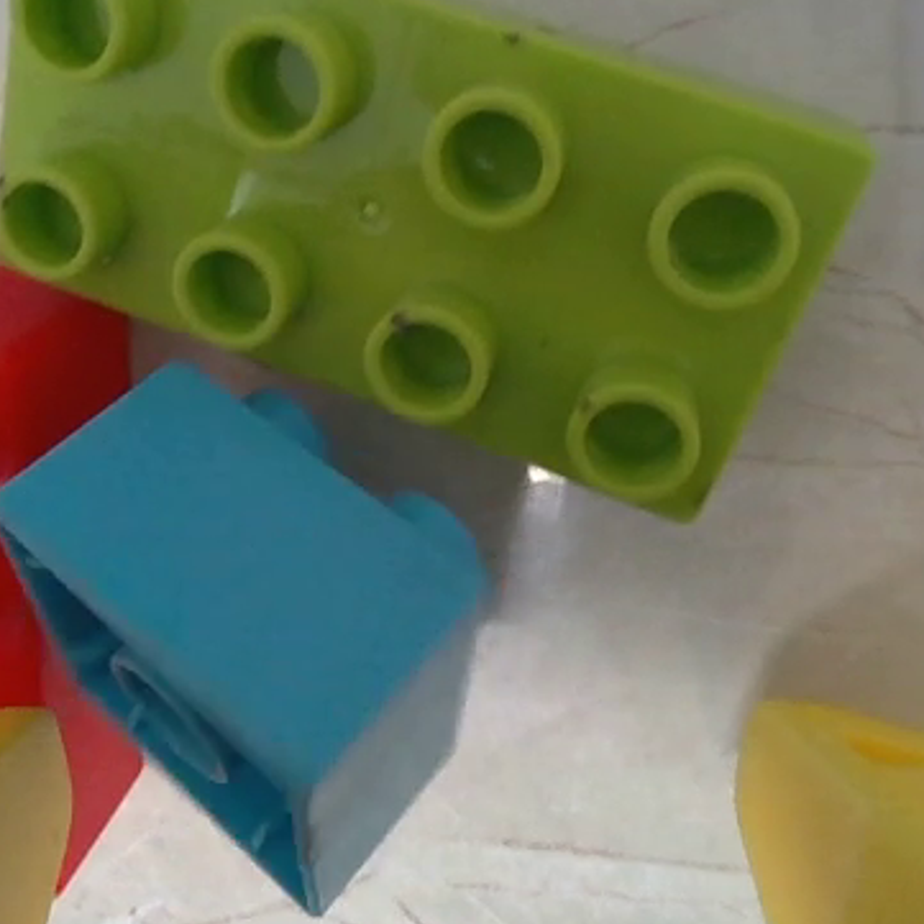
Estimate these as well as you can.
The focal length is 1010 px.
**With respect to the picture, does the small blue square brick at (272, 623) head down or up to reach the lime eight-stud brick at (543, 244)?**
Up.

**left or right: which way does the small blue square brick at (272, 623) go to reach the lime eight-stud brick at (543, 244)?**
Right.

